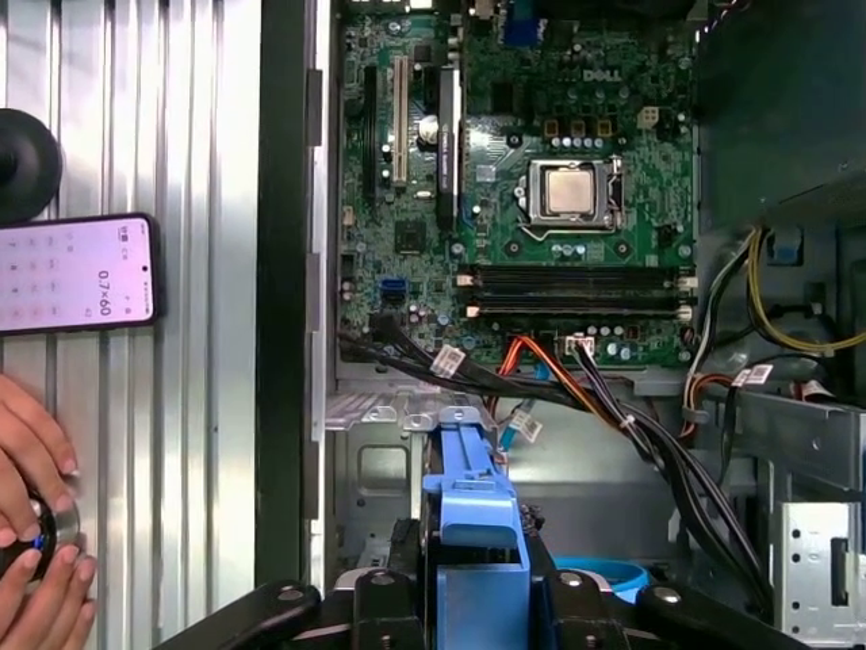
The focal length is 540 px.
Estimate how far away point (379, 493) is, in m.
0.382
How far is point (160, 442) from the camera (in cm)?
38.7
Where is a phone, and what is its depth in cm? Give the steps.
Location: (73, 274)
Edges: (75, 218), (81, 329)
Size in the image = sqrt((81 - 75)^2 + (329 - 218)^2) = 111 px
Physical size: about 7.9 cm
Distance from the camera = focal length * physical size / size in the image = 540 * 7.9 / 111 = 38.4 cm
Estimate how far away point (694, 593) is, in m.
0.109
